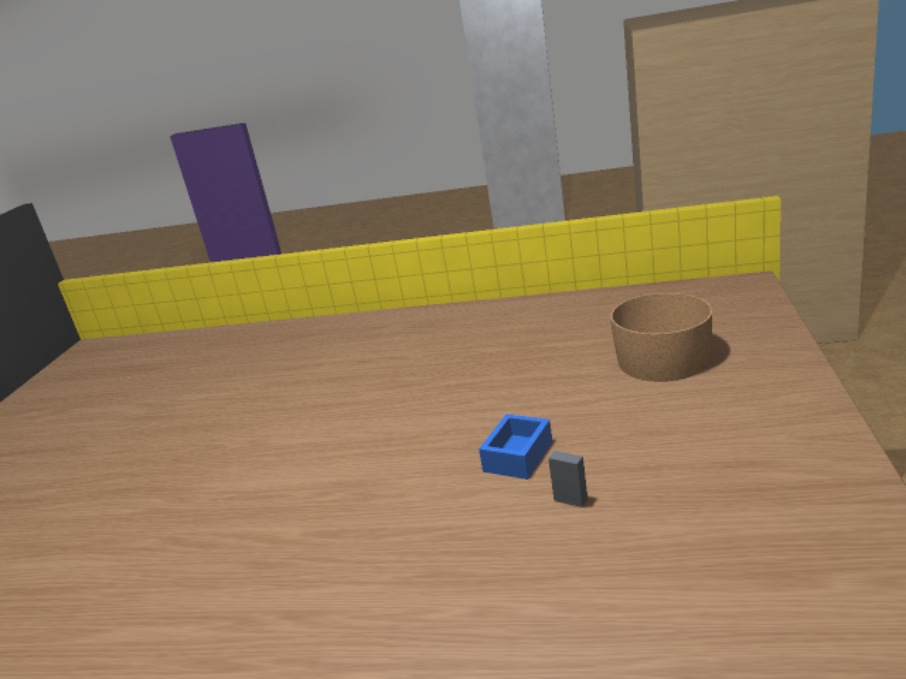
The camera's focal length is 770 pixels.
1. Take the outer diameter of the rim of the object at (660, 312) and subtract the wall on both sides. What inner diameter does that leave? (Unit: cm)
About 12.4 cm.
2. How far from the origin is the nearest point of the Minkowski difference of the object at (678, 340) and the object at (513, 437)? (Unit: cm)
About 16.9 cm.
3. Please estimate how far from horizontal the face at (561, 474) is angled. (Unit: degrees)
About 90°.
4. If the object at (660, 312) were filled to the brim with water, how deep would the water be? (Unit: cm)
About 6.7 cm.
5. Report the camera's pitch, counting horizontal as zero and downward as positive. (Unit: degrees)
About 25°.
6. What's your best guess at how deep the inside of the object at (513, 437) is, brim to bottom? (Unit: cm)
About 2.4 cm.
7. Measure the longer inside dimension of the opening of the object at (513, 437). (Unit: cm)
About 6.1 cm.
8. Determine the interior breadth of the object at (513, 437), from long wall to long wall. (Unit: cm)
About 4.1 cm.
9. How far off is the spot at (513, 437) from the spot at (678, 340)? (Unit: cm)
About 24.3 cm.
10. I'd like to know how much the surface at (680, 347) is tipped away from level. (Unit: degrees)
About 87°.
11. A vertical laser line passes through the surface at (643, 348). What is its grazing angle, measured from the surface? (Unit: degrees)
About 3°.
